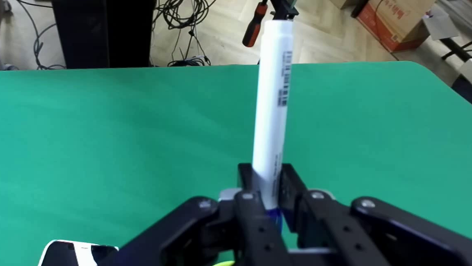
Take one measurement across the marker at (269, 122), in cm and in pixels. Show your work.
Actual size ~ 1.5 cm
Edges: (255, 122), (285, 124)
Size in the image = sqrt((285 - 255)**2 + (124 - 122)**2) = 30 px
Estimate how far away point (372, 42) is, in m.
2.277
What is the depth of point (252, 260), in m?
0.082
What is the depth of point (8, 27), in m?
1.443
